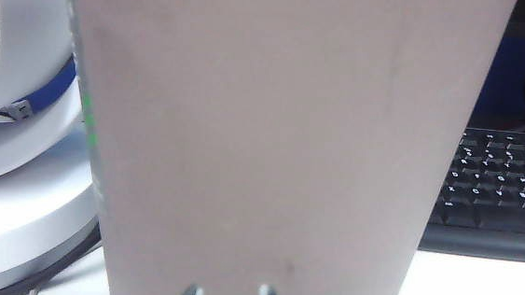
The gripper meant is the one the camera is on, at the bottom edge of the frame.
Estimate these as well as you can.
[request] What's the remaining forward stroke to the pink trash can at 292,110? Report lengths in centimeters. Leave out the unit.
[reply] 4.0
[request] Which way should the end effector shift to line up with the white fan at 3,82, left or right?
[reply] left
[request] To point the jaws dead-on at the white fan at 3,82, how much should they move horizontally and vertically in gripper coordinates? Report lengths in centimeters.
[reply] left 14.8 and down 2.1
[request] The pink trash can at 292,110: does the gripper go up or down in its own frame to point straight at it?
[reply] up
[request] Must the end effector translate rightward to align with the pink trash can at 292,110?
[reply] Yes.
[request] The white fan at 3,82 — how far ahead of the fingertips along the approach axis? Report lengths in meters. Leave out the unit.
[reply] 0.160
